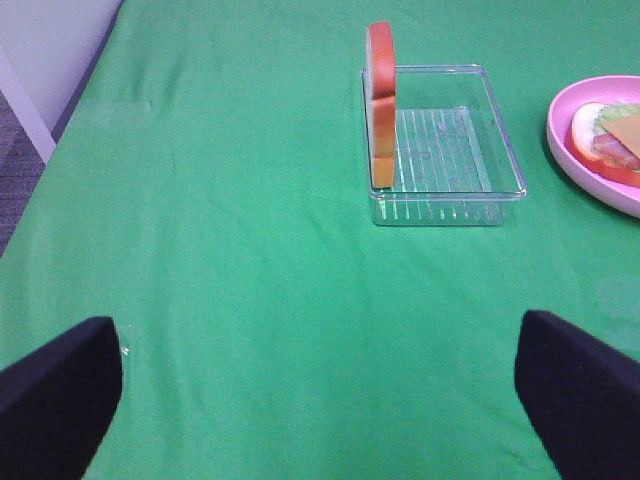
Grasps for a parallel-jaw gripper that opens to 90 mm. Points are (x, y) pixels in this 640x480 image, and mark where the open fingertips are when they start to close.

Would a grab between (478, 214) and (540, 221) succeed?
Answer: No

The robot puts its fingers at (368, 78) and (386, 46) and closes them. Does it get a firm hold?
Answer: No

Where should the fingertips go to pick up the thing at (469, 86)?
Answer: [[356, 85], [401, 64]]

